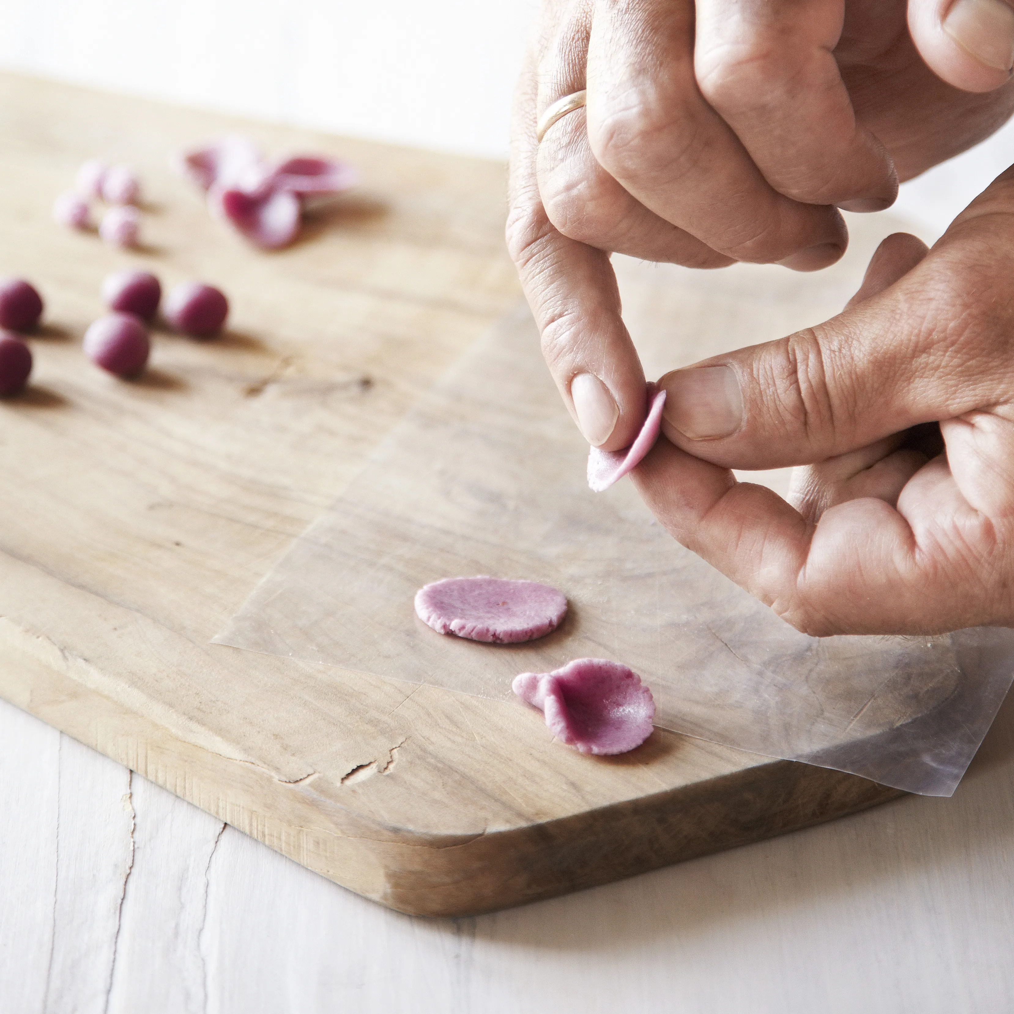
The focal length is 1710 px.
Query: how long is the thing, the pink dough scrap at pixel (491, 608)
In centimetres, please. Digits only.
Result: 2.8
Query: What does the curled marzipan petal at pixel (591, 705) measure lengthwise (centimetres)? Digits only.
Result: 2.5
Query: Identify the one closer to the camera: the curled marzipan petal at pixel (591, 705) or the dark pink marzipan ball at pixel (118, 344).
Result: curled marzipan petal
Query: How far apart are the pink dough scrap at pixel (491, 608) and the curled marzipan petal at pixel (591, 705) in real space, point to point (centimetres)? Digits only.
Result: 3.0
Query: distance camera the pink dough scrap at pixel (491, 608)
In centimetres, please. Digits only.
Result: 32.3
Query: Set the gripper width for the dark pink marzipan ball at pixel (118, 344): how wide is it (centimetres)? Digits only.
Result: 1.5
